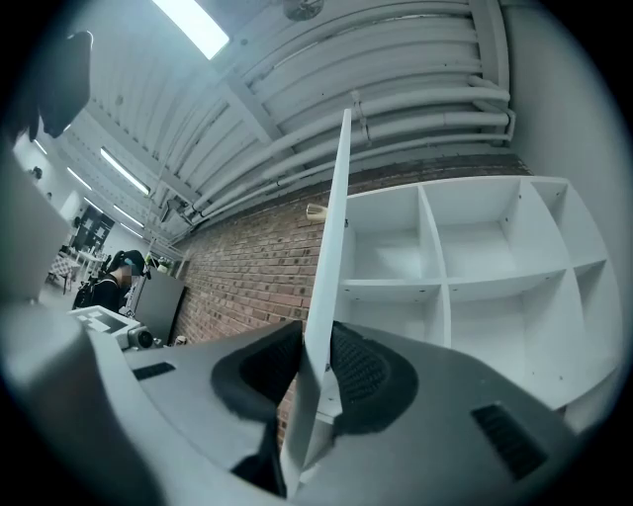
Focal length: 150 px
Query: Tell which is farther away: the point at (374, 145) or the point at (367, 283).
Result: the point at (374, 145)
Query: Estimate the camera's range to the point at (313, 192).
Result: approx. 114.3cm
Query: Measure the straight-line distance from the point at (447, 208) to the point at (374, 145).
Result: approx. 66.4cm
